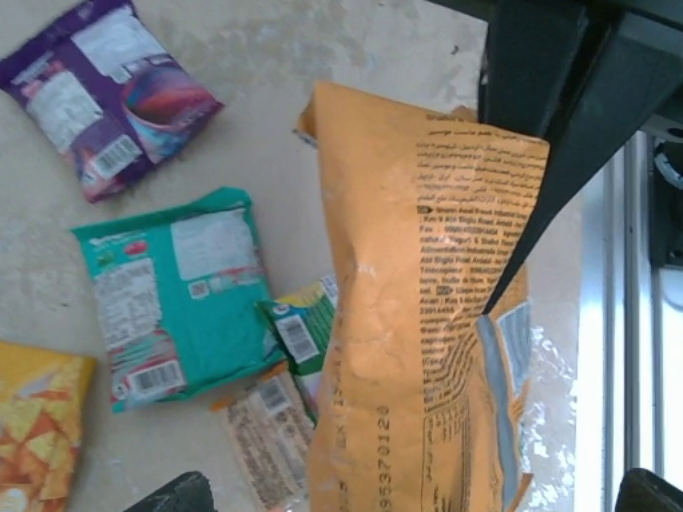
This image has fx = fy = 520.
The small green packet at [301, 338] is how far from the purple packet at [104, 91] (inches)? About 10.4 inches, straight-line.
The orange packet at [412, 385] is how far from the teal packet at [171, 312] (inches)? About 12.1 inches, straight-line.
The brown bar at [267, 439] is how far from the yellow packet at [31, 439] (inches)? About 6.6 inches, straight-line.
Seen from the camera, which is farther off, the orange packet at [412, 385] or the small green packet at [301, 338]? I think the small green packet.
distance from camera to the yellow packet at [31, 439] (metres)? Roughly 0.364 metres from the viewpoint.
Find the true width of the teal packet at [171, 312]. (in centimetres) Around 12.5 centimetres, I'd say.
